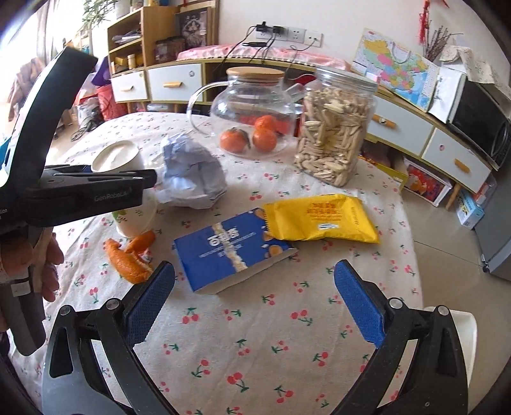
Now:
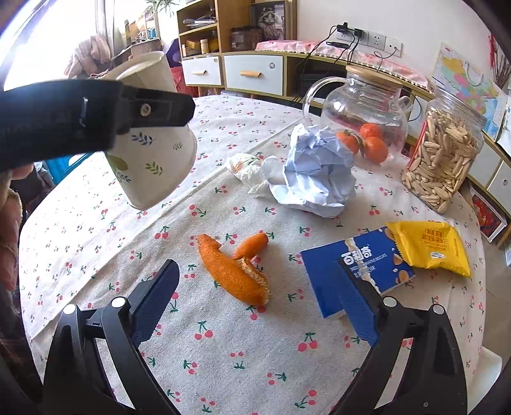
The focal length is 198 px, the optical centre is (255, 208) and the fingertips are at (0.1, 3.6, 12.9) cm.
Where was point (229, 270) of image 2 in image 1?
[122, 261]
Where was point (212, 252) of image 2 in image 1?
[113, 250]
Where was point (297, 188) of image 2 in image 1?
[172, 189]
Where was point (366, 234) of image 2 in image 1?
[234, 217]
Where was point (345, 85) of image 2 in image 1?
[227, 87]
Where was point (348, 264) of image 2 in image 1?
[214, 245]
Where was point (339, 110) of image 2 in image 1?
[223, 111]
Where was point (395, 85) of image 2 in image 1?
[275, 76]
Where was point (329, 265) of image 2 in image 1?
[195, 248]
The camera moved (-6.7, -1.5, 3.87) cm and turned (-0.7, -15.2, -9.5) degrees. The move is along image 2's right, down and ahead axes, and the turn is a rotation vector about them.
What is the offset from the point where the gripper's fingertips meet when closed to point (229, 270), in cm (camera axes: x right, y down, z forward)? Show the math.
In image 1: (122, 261)
Lens distortion: too large to triangulate
Depth ≈ 13.6 cm
Right of the camera ≈ -1.9 cm
Down from the camera ≈ 4.4 cm
From the fingertips = (right, down, depth) − fingertips = (-1.9, 4.4, 13.6) − (0.1, 3.6, 12.9) = (-2.0, 0.8, 0.7) cm
If I closed now, would that point be between the fingertips? maybe
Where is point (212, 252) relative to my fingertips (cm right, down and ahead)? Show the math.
In image 1: (113, 250)
Lens distortion: too large to triangulate
Depth ≈ 14.9 cm
Right of the camera = (x − centre x) × depth / focal length = (212 − 255) × 14.9 / 198 = -3.2 cm
Down from the camera = (y − centre y) × depth / focal length = (252 − 208) × 14.9 / 198 = 3.3 cm
From the fingertips = (right, down, depth) − fingertips = (-3.2, 3.3, 14.9) − (0.1, 3.6, 12.9) = (-3.3, -0.3, 2.0) cm
If I closed now, would that point be between the fingertips? no
